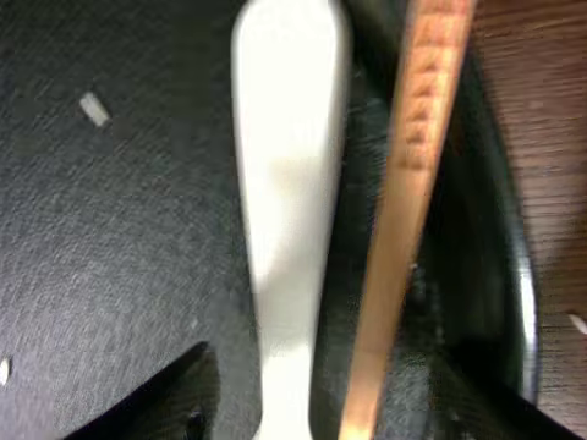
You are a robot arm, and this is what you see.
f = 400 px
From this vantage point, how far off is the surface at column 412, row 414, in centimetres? 10.9 centimetres
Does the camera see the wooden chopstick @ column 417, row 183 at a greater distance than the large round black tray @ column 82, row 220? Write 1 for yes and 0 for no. 0
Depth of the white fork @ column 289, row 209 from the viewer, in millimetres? 94 millimetres
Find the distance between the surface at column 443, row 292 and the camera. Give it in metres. 0.098 metres
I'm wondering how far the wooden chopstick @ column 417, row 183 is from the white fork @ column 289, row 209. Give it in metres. 0.032 metres
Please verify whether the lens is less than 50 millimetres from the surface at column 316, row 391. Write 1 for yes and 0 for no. 0
